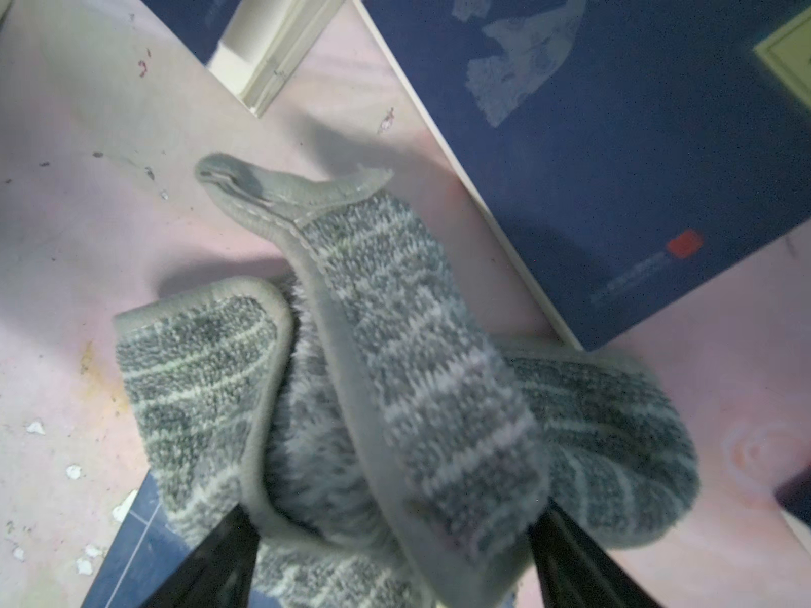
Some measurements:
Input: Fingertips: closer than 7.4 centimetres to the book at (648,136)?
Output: nope
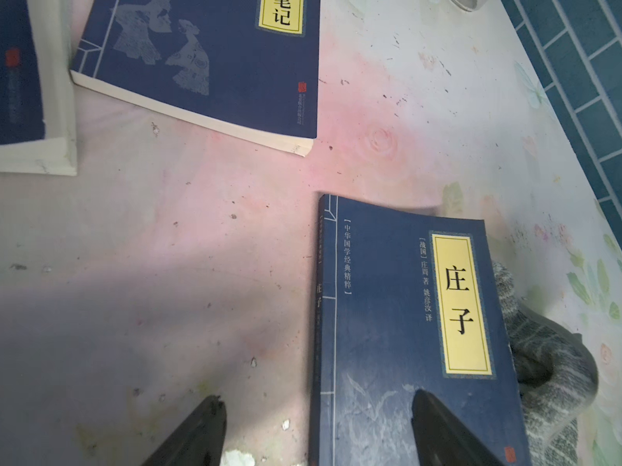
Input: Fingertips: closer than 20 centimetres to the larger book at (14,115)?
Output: yep
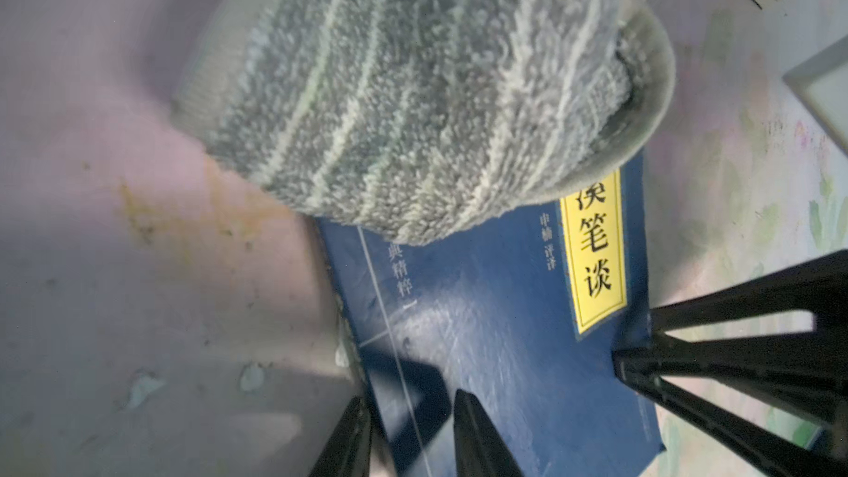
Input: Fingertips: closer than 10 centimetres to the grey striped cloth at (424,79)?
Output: yep
